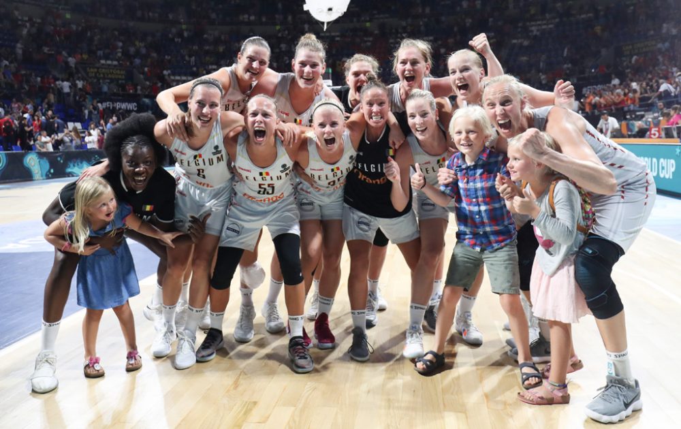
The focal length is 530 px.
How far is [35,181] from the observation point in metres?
13.9

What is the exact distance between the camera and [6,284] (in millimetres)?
4918

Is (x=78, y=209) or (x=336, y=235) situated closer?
(x=78, y=209)

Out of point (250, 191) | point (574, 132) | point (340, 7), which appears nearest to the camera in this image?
point (574, 132)

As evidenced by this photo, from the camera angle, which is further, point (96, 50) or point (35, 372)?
point (96, 50)

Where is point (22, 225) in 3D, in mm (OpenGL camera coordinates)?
(-4847, -161, -8016)

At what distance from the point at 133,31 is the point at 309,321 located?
85.0 ft

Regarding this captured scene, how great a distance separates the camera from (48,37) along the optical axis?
22.3m

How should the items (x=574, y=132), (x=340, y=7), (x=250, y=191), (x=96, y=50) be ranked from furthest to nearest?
1. (x=96, y=50)
2. (x=340, y=7)
3. (x=250, y=191)
4. (x=574, y=132)

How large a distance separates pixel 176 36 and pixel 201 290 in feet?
86.6

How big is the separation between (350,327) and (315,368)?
789mm

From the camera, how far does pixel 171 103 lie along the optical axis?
142 inches

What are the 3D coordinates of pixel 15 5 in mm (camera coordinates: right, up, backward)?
(-13762, 8833, -22281)

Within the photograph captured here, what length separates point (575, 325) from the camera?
3938mm

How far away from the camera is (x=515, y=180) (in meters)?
2.72

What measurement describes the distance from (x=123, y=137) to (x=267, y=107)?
93 cm

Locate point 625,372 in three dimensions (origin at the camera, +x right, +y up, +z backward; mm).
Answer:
(1428, -794, -2639)

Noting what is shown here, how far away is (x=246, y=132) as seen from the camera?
3.45 metres

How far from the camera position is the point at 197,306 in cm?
345

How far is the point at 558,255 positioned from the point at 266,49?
8.65ft

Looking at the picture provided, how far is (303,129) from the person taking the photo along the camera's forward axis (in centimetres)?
356

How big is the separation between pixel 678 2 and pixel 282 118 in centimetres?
2170

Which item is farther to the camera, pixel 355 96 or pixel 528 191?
pixel 355 96
